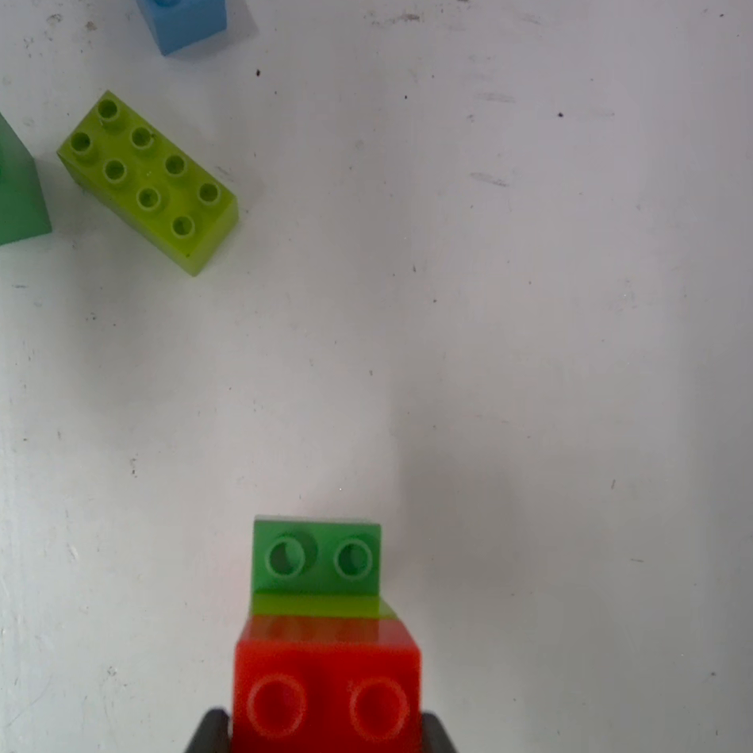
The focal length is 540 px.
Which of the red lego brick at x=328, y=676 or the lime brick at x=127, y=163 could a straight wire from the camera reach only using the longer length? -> The lime brick.
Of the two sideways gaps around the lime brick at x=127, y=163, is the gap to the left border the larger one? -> No.
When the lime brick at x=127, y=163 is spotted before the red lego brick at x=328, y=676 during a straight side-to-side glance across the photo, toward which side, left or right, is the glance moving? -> Right.
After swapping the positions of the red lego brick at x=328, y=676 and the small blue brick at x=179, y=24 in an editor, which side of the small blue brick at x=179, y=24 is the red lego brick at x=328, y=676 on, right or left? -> Left.
